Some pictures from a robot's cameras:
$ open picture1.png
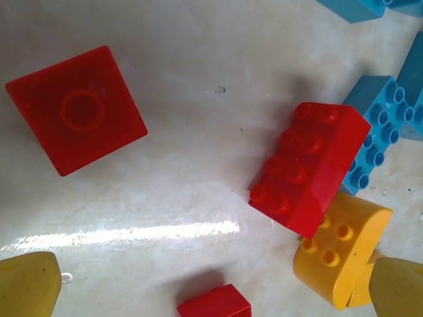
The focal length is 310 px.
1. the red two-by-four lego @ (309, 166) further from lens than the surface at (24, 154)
Yes.
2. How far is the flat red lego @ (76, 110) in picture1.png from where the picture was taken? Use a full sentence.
Relative to the camera, the flat red lego @ (76, 110) in picture1.png sits at a depth of 99 mm.
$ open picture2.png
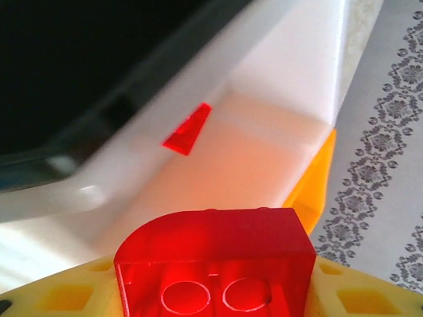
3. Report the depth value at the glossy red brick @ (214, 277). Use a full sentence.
Seen from the camera, the glossy red brick @ (214, 277) lies at a depth of 75 mm.
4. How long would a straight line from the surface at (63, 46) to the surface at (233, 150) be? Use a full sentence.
The distance from the surface at (63, 46) to the surface at (233, 150) is 134 mm.
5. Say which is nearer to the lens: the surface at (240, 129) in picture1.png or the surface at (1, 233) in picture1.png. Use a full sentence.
Comparing the surface at (240, 129) in picture1.png and the surface at (1, 233) in picture1.png, the smaller distance from the camera belongs to the surface at (1, 233) in picture1.png.
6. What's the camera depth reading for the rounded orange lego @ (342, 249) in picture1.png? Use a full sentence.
Looking through the camera, the rounded orange lego @ (342, 249) in picture1.png is about 170 mm away.
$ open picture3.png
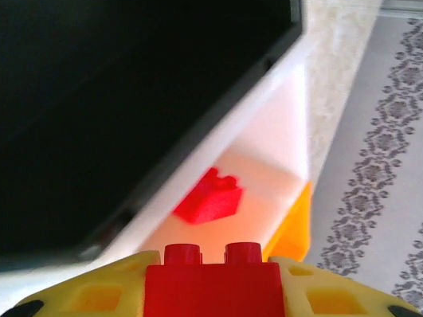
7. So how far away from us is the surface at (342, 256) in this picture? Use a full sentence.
From where the picture was taken, the surface at (342, 256) is about 593 mm away.
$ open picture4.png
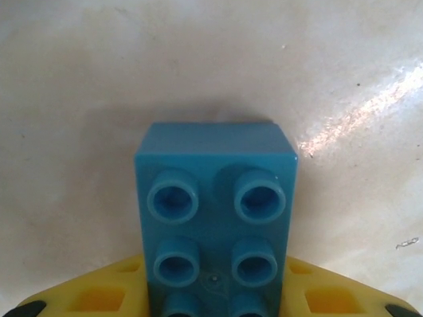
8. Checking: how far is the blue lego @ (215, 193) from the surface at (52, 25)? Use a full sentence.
The direct distance between the blue lego @ (215, 193) and the surface at (52, 25) works out to 50 mm.
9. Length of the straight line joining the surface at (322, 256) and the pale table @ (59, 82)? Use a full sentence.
Going straight from the surface at (322, 256) to the pale table @ (59, 82) covers 87 mm.
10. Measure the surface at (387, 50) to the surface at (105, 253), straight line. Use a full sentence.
The surface at (387, 50) and the surface at (105, 253) sit about 92 mm from each other.
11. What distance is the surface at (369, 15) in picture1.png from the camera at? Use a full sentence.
By my estimate, the surface at (369, 15) in picture1.png is 158 mm from the camera.
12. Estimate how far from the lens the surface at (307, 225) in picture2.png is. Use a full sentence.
Measured from the camera, the surface at (307, 225) in picture2.png is 287 mm away.
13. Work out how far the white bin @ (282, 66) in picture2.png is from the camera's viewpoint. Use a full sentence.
Relative to the camera, the white bin @ (282, 66) in picture2.png sits at a depth of 187 mm.
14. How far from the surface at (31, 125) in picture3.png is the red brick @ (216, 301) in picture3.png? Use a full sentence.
A straight line from the red brick @ (216, 301) in picture3.png to the surface at (31, 125) in picture3.png would be 119 mm long.
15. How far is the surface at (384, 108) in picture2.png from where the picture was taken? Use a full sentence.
From the lens, the surface at (384, 108) in picture2.png is about 530 mm away.
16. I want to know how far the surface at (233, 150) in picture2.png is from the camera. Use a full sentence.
The range from the camera to the surface at (233, 150) in picture2.png is 201 mm.
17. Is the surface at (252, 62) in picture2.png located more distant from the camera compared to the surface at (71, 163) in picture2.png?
Yes.
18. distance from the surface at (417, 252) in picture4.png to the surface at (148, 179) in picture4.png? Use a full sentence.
Going straight from the surface at (417, 252) in picture4.png to the surface at (148, 179) in picture4.png covers 88 mm.
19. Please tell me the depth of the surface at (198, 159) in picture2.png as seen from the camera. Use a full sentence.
The depth of the surface at (198, 159) in picture2.png is 203 mm.
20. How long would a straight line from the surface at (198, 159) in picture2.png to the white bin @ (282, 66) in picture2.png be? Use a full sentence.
In the real scene, the surface at (198, 159) in picture2.png and the white bin @ (282, 66) in picture2.png are separated by 77 mm, point to point.
